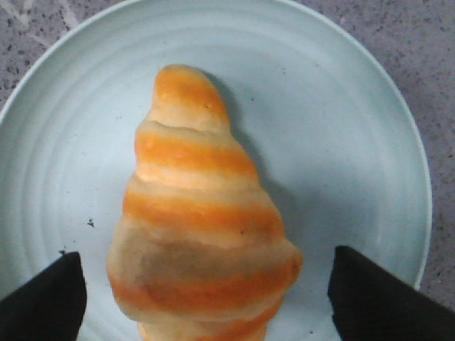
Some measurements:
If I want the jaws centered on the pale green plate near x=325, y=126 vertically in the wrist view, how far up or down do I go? Around 1.1 inches up, I think.
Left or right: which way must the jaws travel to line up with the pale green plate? I'm going with right.
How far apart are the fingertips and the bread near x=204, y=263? The fingertips are 1.1 inches from the bread.
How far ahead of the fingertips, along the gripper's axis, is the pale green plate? 3.6 inches from the fingertips.
